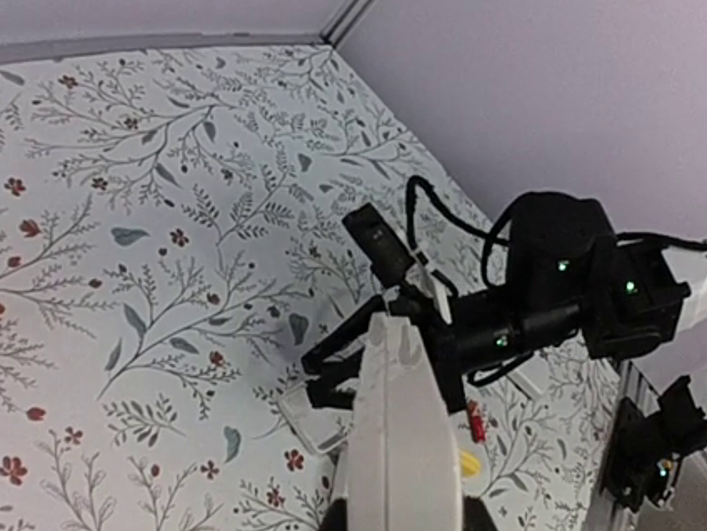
Input: i need the depth for the spot at pixel <274, 49>
Reply in plain English.
Output: Estimated at 750 millimeters.
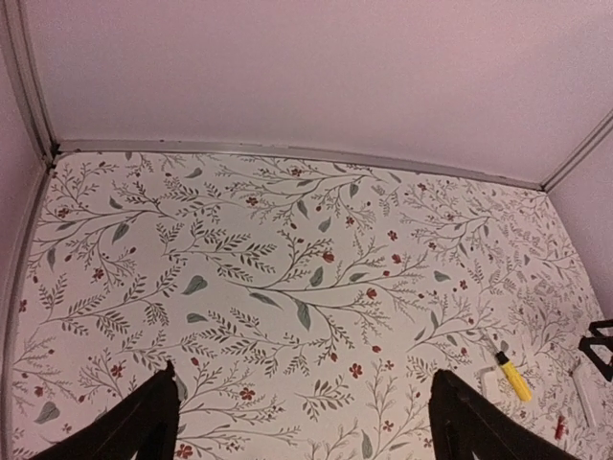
Input: i need the depth for the spot at pixel <541, 282>
Reply in plain English.
Output: Estimated at 532 millimeters.
